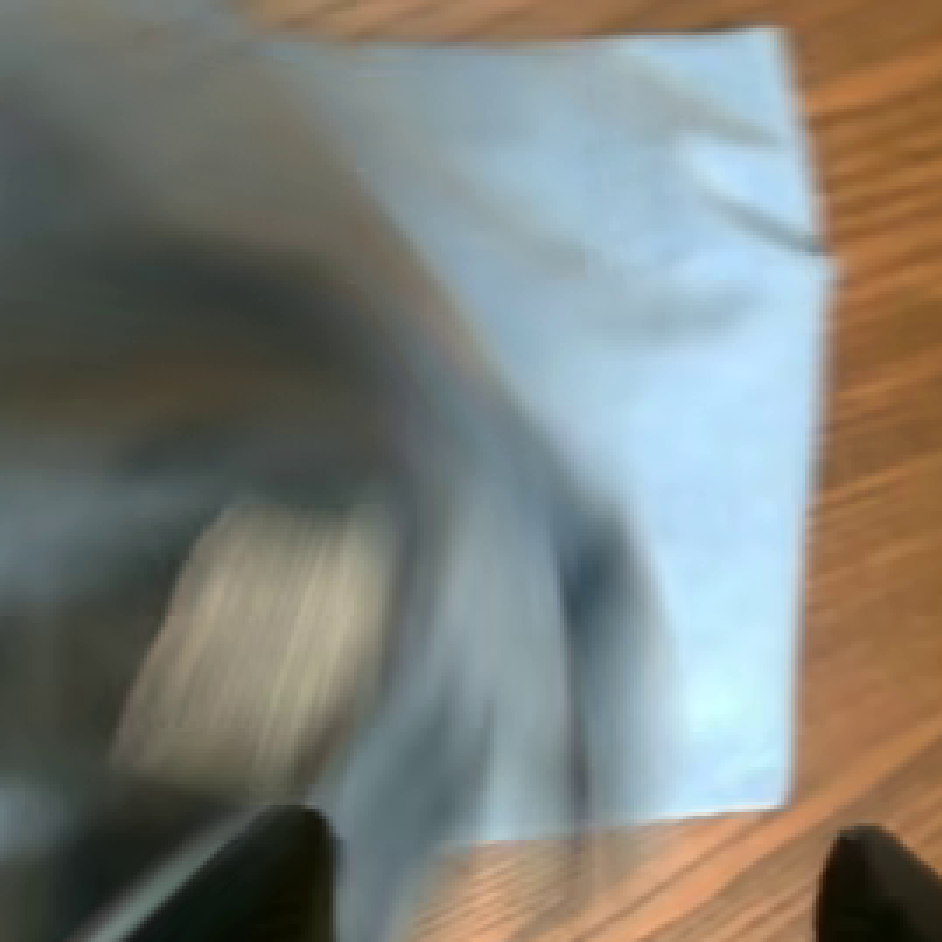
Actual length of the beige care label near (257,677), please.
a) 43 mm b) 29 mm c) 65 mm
c)
